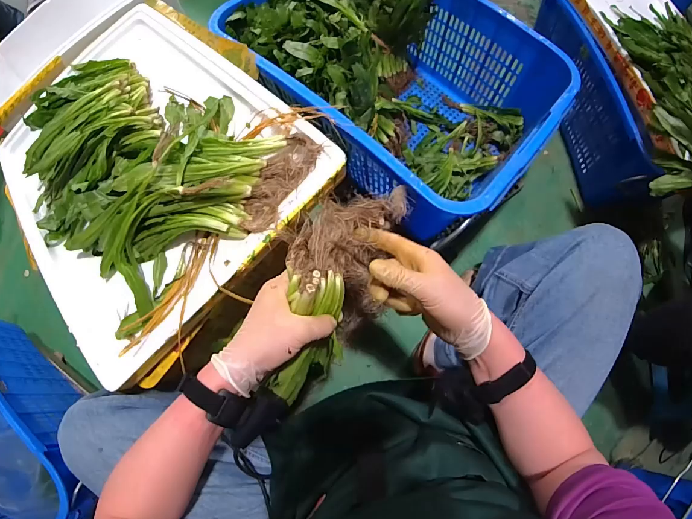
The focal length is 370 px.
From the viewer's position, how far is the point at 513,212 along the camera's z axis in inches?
31.28

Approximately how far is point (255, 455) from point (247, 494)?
0.214 feet

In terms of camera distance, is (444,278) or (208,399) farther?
(444,278)

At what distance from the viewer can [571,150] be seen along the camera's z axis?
822mm

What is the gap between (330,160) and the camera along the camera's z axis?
1.489 feet

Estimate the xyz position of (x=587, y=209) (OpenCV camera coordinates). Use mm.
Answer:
(628, -117, 805)

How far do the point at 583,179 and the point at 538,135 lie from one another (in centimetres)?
42.7

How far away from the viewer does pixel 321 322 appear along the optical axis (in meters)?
0.35

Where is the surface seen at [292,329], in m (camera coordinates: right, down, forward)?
(-0.048, 0.064, 0.332)

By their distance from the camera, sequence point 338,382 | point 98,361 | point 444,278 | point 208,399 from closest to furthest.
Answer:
point 208,399 < point 444,278 < point 98,361 < point 338,382

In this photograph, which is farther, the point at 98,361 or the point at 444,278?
the point at 98,361

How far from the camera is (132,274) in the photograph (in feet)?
1.40

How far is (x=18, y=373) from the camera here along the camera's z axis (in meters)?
0.50

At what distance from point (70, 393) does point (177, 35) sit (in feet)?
2.51

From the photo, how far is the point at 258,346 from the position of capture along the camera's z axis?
1.044 feet

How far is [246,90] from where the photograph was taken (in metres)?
0.48

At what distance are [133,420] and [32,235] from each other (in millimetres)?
367

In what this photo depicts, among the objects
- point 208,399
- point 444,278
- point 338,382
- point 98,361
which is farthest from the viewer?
point 338,382

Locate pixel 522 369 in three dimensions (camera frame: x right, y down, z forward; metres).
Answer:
(0.173, 0.108, 0.320)

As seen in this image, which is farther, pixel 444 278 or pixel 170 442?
pixel 444 278

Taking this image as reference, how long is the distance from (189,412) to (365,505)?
0.695 ft

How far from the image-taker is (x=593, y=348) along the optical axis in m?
0.34

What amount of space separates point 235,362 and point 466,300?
22.1cm
